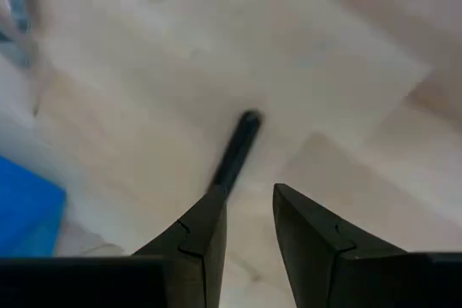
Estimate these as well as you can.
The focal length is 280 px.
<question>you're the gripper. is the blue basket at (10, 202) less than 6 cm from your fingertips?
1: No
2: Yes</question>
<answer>1: No</answer>
